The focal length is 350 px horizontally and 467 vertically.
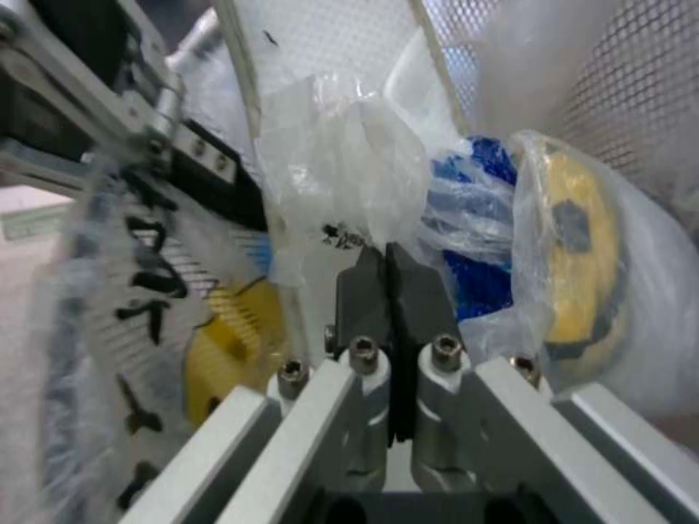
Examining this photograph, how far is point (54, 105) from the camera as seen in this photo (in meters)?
0.119

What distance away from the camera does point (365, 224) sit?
0.462 ft

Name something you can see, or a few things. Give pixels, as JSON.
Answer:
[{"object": "clear bag", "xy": [342, 168]}]

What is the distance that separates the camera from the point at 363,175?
0.141m

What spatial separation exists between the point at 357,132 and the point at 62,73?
0.100m

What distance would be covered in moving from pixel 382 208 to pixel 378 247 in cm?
1.2

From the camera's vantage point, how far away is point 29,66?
108mm

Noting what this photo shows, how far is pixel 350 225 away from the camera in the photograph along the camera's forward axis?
14.4 centimetres

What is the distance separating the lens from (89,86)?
0.116 metres

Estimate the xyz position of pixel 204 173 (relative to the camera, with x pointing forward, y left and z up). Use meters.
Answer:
(0.161, 0.066, 0.030)

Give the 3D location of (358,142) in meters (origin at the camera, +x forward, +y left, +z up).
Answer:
(0.142, -0.004, 0.036)

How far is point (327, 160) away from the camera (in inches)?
5.60

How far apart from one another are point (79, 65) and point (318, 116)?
81 mm

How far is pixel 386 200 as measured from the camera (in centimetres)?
14.1

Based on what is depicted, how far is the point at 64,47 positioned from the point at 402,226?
0.403ft
